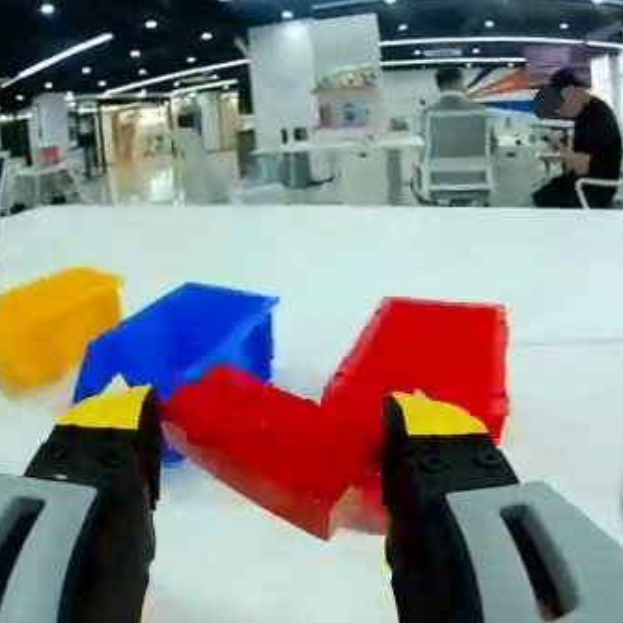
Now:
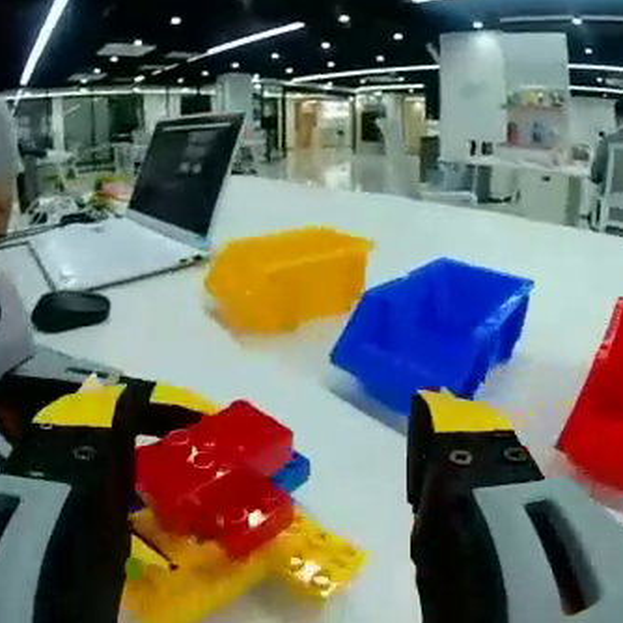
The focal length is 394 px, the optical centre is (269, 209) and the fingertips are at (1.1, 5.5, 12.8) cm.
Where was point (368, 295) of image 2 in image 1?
[99, 340]
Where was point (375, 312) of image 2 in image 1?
[108, 355]
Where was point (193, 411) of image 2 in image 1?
out of view
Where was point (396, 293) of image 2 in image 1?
[131, 332]
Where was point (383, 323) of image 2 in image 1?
[118, 365]
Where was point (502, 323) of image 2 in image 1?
[239, 348]
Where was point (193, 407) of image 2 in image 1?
out of view
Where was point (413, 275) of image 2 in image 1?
[151, 308]
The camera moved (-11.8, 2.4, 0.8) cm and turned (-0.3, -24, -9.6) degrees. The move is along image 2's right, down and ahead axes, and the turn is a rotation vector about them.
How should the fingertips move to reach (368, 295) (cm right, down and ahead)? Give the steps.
Match in image 1: (99, 340)
Lens distortion: too large to triangulate
Estimated depth ≈ 31.9 cm
Right of the camera ≈ 8.3 cm
Down from the camera ≈ 7.2 cm
From the fingertips = (right, down, depth) − fingertips = (8.3, 7.2, 31.9) − (1.1, 5.5, 12.8) = (7.2, 1.7, 19.1) cm
Would closing now pinch that exact spot? no
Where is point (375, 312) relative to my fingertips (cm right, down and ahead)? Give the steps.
Match in image 1: (108, 355)
Lens distortion: too large to triangulate
Estimated depth ≈ 32.4 cm
Right of the camera ≈ 9.2 cm
Down from the camera ≈ 8.9 cm
From the fingertips = (right, down, depth) − fingertips = (9.2, 8.9, 32.4) − (1.1, 5.5, 12.8) = (8.1, 3.4, 19.6) cm
Would closing now pinch that exact spot? no
